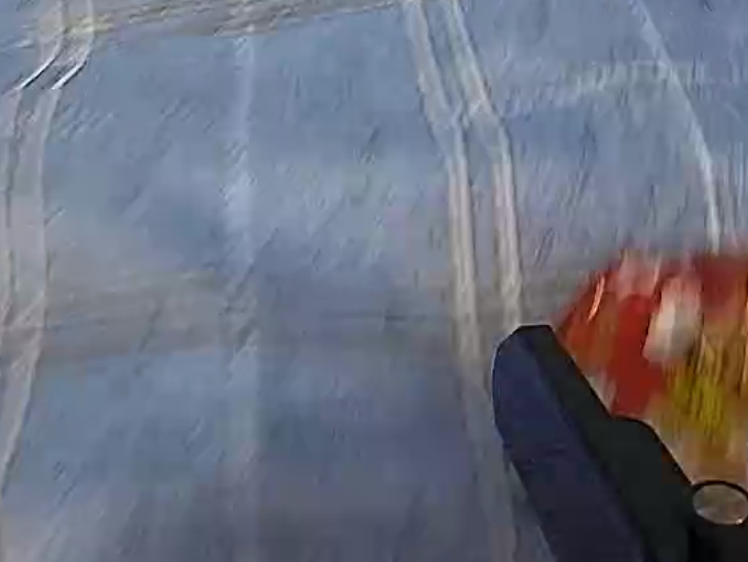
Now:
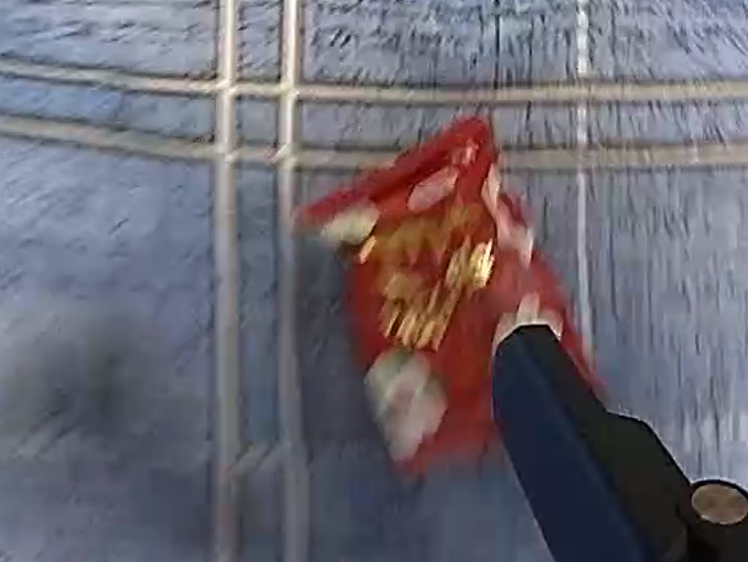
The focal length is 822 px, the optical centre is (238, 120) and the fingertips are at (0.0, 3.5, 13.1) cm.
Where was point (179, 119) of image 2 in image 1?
[435, 322]
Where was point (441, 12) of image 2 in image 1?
[613, 215]
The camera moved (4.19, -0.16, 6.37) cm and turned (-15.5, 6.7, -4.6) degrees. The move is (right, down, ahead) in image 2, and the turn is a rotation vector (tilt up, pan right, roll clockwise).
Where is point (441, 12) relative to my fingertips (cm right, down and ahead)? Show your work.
Same point in image 1: (613, 215)
Lens distortion: too large to triangulate
Depth by eye ~ 19.0 cm
Right of the camera = (x - centre x) * depth / focal length = (441 - 238) * 19.0 / 822 = 4.7 cm
Down from the camera = (y - centre y) * depth / focal length = (12 - 120) * 19.0 / 822 = -2.5 cm
Offset = (right, down, depth) - fingertips = (4.7, -2.5, 19.0) - (0.0, 3.5, 13.1) = (4.7, -6.0, 5.9) cm
Would closing now pinch that exact spot? no
